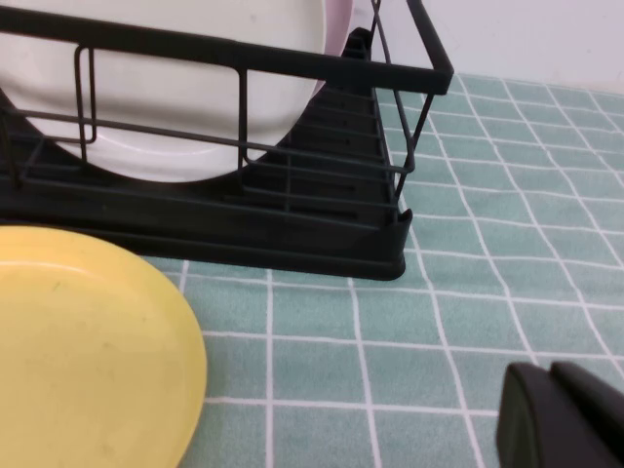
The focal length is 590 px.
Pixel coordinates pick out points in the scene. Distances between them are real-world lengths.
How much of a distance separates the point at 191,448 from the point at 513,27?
44.2 centimetres

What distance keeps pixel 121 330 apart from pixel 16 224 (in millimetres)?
90

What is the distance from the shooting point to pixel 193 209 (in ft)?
1.069

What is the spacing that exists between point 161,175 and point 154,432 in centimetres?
15.7

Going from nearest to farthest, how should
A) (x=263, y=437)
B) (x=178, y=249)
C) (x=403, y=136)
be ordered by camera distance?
(x=263, y=437) < (x=178, y=249) < (x=403, y=136)

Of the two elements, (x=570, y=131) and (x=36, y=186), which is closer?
(x=36, y=186)

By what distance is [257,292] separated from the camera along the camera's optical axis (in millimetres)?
303

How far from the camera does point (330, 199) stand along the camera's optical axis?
0.345m

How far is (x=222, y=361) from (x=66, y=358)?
6.7cm

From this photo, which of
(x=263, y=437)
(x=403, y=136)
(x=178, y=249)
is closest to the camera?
(x=263, y=437)

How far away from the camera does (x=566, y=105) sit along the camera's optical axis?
0.519 metres

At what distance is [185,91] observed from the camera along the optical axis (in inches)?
13.17

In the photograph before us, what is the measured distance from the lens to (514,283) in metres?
0.341

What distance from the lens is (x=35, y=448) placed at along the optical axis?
22.7 centimetres

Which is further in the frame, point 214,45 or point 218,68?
point 218,68

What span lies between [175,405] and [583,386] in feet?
0.597

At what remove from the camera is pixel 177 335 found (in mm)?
268

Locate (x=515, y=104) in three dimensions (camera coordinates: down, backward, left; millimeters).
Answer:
(-116, -505, -180)

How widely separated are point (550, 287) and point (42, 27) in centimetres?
29.3

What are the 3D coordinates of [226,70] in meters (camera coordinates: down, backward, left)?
(-0.095, -0.330, 0.043)

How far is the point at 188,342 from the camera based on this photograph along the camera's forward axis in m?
0.265

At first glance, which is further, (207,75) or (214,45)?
(207,75)

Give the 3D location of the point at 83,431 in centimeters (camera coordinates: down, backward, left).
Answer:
(7.5, -23.4, 8.7)
